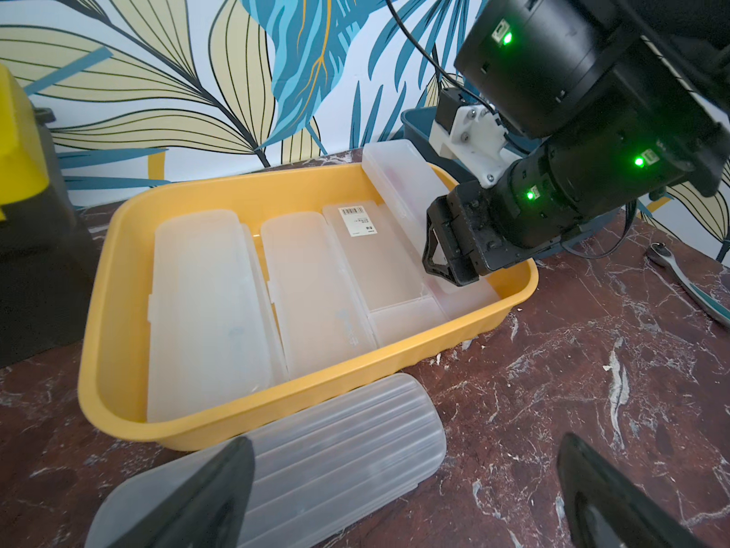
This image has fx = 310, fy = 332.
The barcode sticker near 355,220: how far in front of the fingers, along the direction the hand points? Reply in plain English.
In the gripper's forward direction, the gap from the tips to the barcode sticker near 355,220 measures 30.0 centimetres.
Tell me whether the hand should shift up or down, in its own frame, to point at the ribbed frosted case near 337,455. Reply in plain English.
In the gripper's own frame, pointing straight at the ribbed frosted case near 337,455 requires the gripper to move down.
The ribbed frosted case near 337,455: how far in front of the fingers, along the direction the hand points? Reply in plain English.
In the gripper's forward direction, the gap from the tips to the ribbed frosted case near 337,455 measures 7.8 centimetres.
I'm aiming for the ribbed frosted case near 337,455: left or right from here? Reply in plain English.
For alignment with the ribbed frosted case near 337,455, the direction of travel is left.
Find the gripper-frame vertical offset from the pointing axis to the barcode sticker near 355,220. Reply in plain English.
The up/down offset of the barcode sticker near 355,220 from the tool axis, in the gripper's own frame, is 2.9 centimetres down.
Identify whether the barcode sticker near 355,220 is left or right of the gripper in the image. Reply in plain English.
For alignment with the barcode sticker near 355,220, the direction of travel is left.
